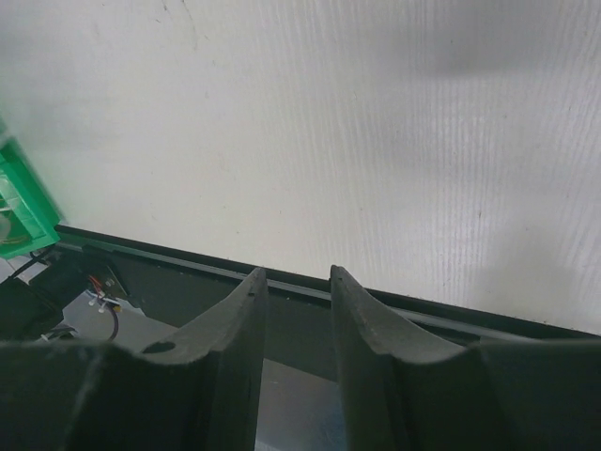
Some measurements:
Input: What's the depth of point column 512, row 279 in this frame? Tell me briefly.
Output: Around 248 millimeters.
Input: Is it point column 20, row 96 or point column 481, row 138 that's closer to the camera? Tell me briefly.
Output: Point column 481, row 138 is nearer the lens.
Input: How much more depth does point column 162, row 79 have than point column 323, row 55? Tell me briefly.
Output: That's about 65 millimeters.
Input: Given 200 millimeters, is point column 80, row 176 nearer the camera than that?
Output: no
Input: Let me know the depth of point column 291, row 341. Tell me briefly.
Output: Roughly 424 millimeters.
